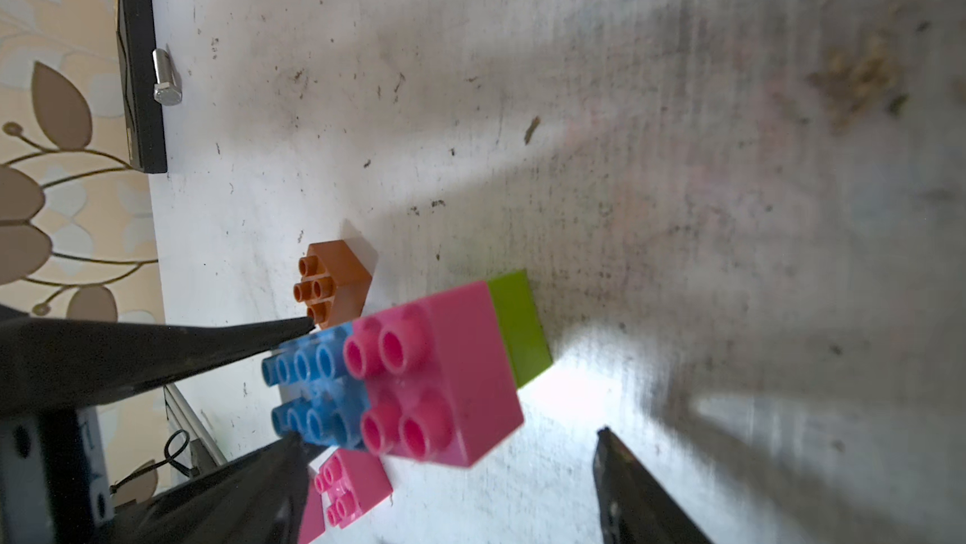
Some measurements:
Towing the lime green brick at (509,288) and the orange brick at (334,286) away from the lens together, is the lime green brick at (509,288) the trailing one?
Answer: yes
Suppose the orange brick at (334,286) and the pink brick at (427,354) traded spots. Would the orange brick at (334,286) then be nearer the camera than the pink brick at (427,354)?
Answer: yes
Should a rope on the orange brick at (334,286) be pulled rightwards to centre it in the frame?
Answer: yes
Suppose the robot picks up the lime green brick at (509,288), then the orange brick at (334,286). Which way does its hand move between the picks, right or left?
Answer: left
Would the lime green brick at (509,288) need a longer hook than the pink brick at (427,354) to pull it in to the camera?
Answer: yes
